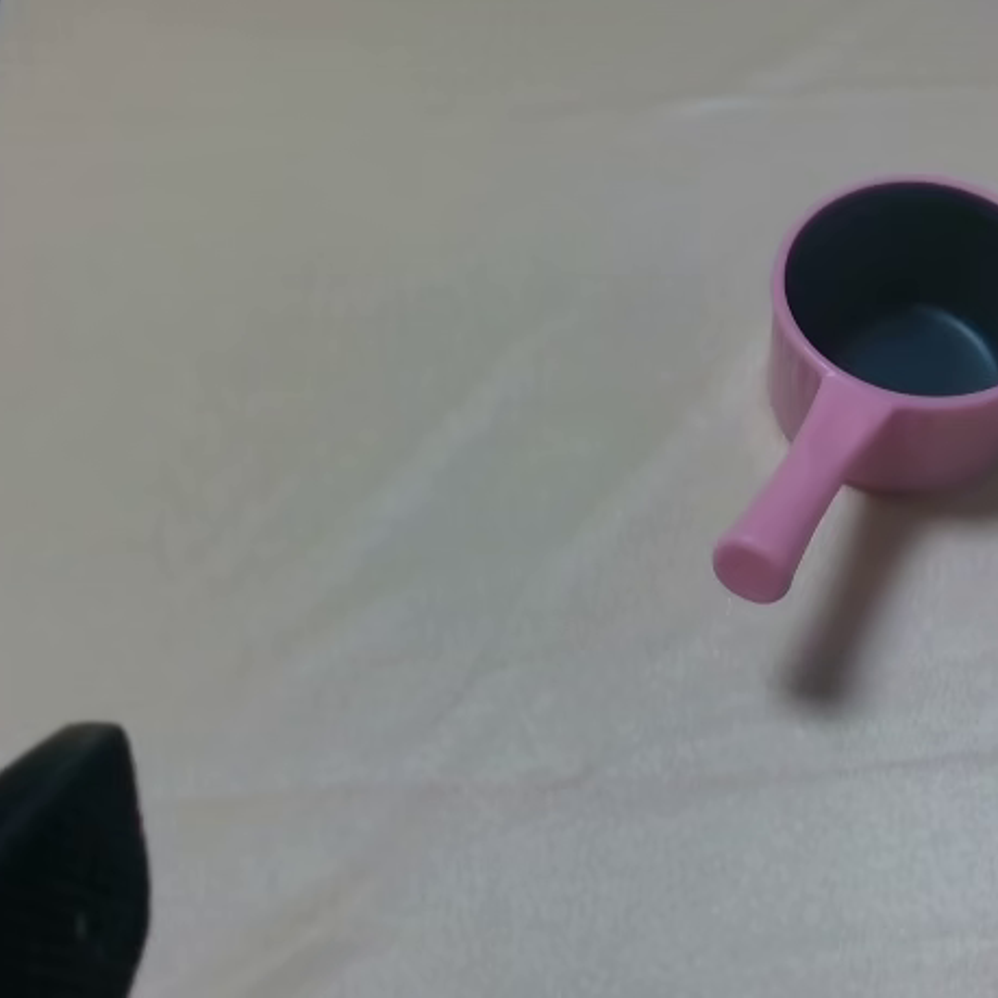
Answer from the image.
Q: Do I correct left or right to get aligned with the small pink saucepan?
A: My answer: right.
